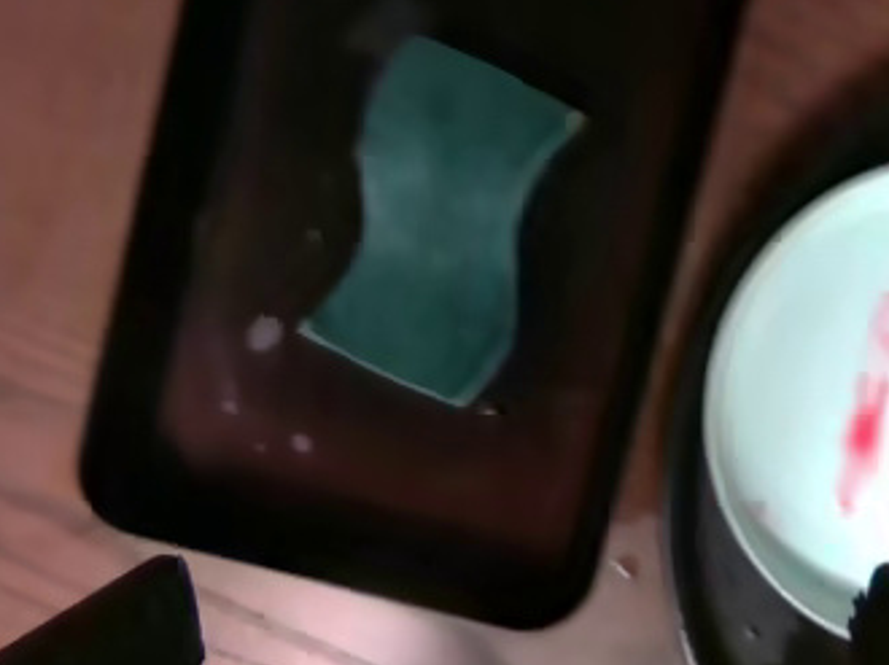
measured fingertip distance to the sponge ... 22 centimeters
remaining end effector advance to the round tray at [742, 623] ... 18 centimeters
lateral correction for the round tray ... Right
